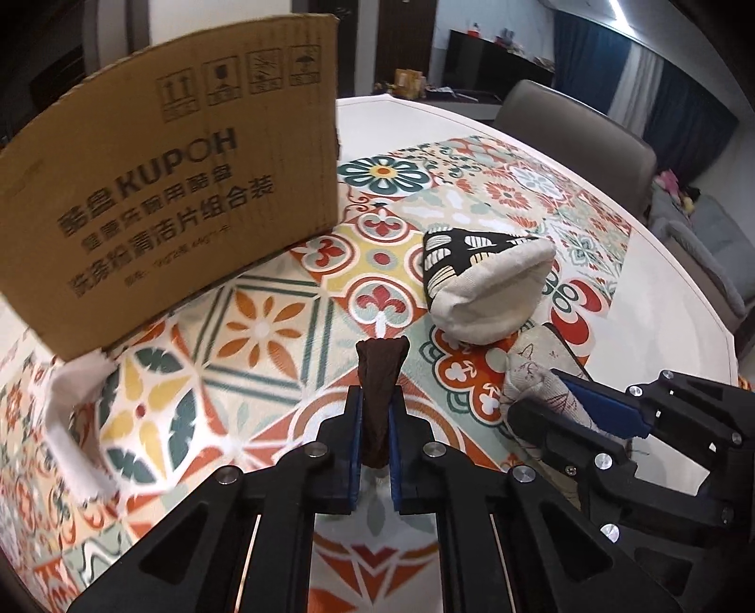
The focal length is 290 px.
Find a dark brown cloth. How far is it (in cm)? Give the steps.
Location: (381, 356)
Edge pixels: (382, 338), (388, 458)
Size in the image = √((388 - 382)² + (458 - 338)²) = 120 px
True size ≈ 5.1 cm
Distance = focal length × true size / size in the image = 290 × 5.1 / 120 = 12.3 cm
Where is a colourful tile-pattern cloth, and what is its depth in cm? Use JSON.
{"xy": [237, 377], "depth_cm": 14.0}
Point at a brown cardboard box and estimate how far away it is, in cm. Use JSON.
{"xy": [189, 160], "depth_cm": 10.4}
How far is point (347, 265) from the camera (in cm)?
18.9
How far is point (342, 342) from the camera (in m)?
0.16
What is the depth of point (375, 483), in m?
0.12
